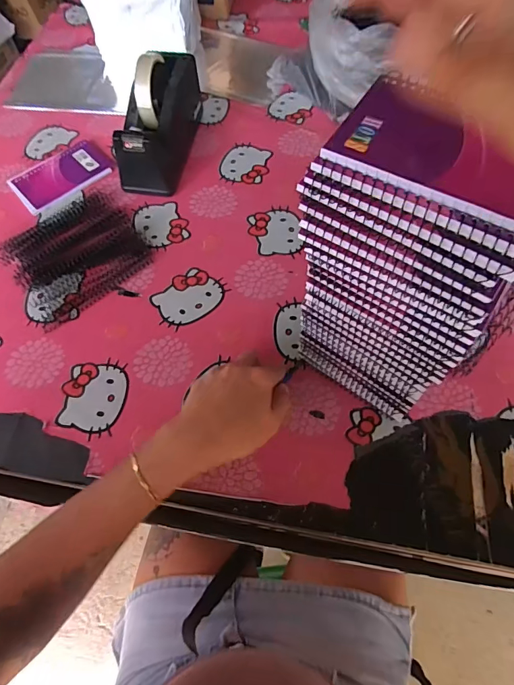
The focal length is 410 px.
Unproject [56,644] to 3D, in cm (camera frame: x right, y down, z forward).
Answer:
(-51.2, 77.3, 106.1)

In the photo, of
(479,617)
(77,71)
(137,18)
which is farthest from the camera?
(479,617)

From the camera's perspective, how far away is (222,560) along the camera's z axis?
563 millimetres

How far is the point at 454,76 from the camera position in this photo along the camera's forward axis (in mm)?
158

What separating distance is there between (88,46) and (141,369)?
733 mm

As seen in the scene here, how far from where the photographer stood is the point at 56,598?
0.293m

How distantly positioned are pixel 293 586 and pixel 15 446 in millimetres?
370

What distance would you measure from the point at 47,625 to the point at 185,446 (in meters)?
0.158

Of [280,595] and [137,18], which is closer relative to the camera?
[280,595]

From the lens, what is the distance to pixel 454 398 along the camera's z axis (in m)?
0.452

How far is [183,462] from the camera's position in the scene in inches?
12.85

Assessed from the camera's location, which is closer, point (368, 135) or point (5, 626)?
point (368, 135)

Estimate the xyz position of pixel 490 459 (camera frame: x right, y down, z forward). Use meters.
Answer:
(0.238, 0.119, 0.422)

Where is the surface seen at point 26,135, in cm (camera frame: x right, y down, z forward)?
(-38.1, -34.2, 68.4)

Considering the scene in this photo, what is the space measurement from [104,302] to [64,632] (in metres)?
1.016

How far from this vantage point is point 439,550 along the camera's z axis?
1.274ft

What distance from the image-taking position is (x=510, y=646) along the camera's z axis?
1.073m

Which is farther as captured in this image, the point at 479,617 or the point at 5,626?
the point at 479,617

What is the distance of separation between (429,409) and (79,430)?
0.378 m

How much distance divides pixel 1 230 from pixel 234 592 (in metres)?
0.579

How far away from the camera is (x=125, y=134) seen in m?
0.534

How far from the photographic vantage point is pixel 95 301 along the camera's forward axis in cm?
52.3

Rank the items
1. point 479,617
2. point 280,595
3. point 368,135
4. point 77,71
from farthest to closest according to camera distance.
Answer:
point 479,617 → point 77,71 → point 280,595 → point 368,135
